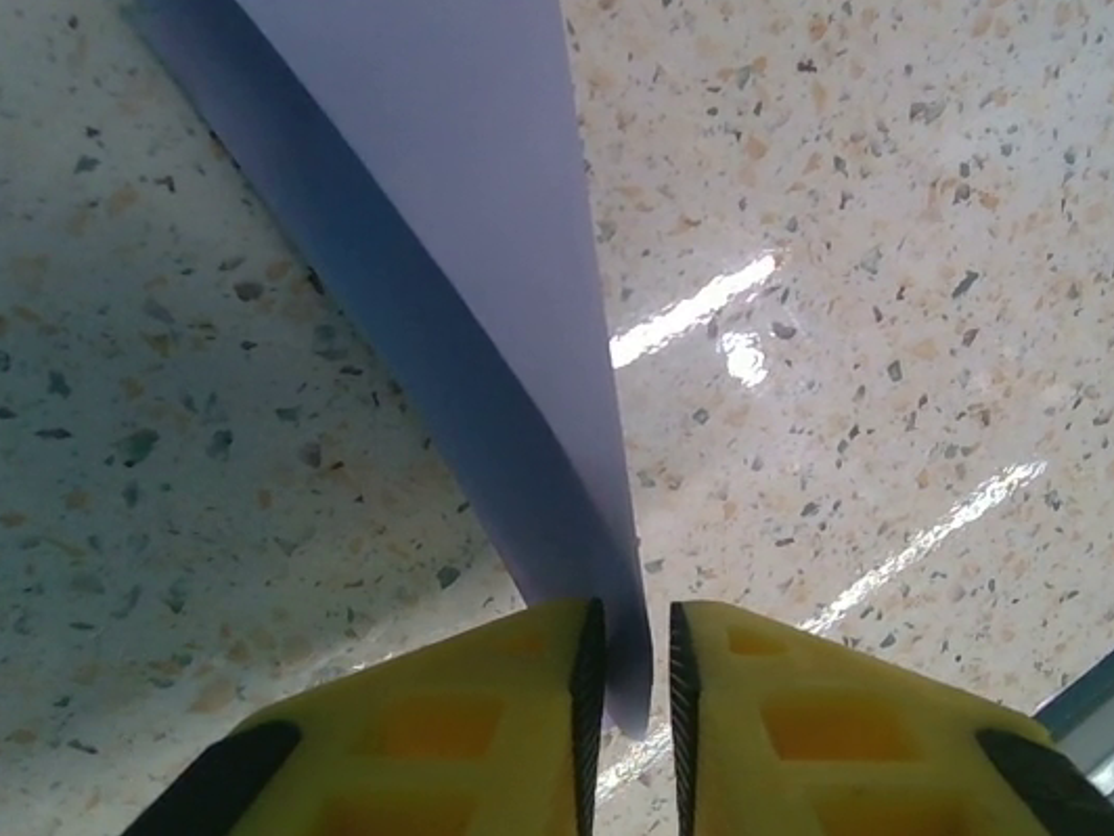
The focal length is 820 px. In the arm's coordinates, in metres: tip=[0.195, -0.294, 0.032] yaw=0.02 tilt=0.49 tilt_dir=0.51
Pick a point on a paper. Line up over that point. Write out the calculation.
Paper: at (417, 112)
Going straight down, the gripper lands at: (624, 623)
Gap right in the image ~ -0.018 m
Gap up in the image ~ 0.058 m
Image right, in the arm's axes = (cos(yaw), sin(yaw)) = (cos(0.02), sin(0.02)) = (1.000, 0.020)
Image up, in the arm's axes = (-sin(yaw), cos(yaw)) = (-0.020, 1.000)
Move = gap right * image right + gap up * image up = -0.018 * (1.000, 0.020) + 0.058 * (-0.020, 1.000) = (-0.019, 0.058) m
Goal = tip + move = (0.195, -0.294) + (-0.019, 0.058) = (0.176, -0.236) m
Distance to move = sqrt((-0.019)**2 + 0.058**2) = 0.061 m
Lined up before moving (within 0.02 m)? 0.061 >= 0.02, so no
